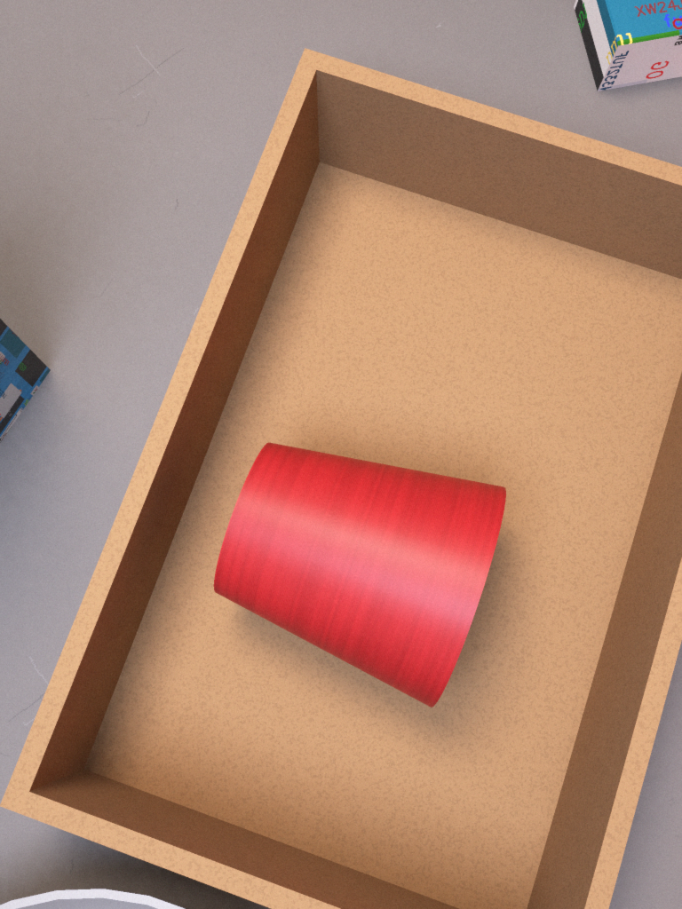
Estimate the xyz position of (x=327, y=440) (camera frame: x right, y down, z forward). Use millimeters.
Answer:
(-6, -6, 425)

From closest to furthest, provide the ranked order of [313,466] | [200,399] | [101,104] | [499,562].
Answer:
[313,466], [200,399], [499,562], [101,104]

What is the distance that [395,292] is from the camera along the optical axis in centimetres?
43.9

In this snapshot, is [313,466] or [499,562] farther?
[499,562]

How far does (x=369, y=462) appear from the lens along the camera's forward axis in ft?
1.198

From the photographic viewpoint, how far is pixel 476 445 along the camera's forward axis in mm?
425

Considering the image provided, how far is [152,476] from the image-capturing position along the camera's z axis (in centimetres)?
34.8

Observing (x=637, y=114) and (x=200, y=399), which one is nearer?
(x=200, y=399)

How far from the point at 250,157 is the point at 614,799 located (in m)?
0.315

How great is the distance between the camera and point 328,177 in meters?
0.451

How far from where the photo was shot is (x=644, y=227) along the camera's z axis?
1.347ft

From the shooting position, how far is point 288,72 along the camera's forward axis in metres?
0.466

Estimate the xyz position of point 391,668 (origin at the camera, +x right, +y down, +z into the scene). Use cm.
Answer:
(1.8, 7.5, 34.3)

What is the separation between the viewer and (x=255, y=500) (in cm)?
34.4

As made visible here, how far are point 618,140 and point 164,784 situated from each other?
1.153 feet

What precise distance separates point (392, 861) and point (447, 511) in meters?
0.151

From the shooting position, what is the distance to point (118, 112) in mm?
461

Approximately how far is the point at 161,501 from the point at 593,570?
183 mm

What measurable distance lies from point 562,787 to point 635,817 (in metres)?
0.032

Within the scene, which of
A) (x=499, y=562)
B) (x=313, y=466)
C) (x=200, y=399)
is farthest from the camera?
(x=499, y=562)

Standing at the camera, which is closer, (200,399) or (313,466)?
(313,466)

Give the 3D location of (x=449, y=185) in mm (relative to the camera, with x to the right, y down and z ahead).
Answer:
(48, -119, 433)

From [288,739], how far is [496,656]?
0.093m
